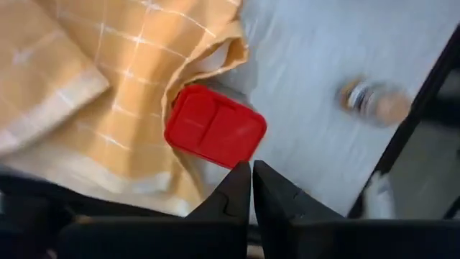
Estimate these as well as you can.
Query: Which way should I slide the crop box to centre the tan checked cloth seen at x=106, y=155, left or right?
Result: left
Query: Swinging the camera left or right would put the tan checked cloth seen at x=106, y=155 closer to the centre of view. Which is it?
Result: left
